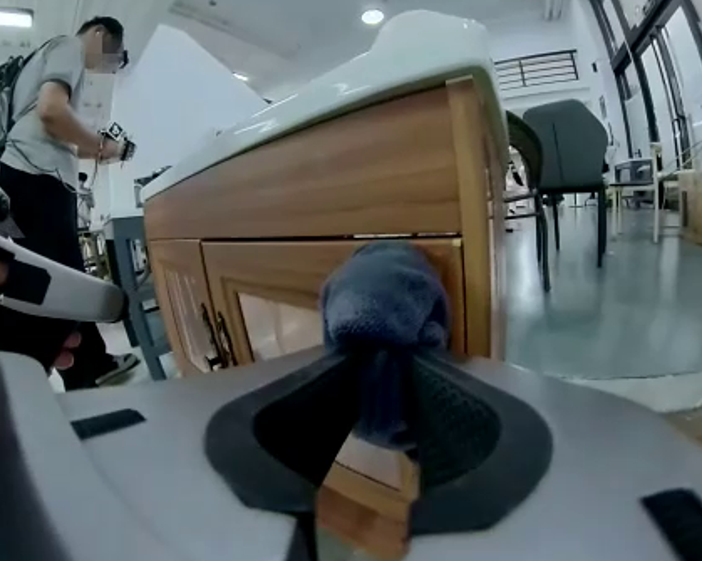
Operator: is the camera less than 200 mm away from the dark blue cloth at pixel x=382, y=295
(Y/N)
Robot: Y
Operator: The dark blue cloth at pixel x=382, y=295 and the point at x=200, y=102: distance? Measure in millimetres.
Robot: About 4672 mm, straight-line.
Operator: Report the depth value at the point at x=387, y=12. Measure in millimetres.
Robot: 3549 mm or so.
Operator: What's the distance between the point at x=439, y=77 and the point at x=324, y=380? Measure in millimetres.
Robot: Somewhere around 133 mm.
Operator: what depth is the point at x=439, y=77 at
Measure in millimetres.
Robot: I'd estimate 83 mm.
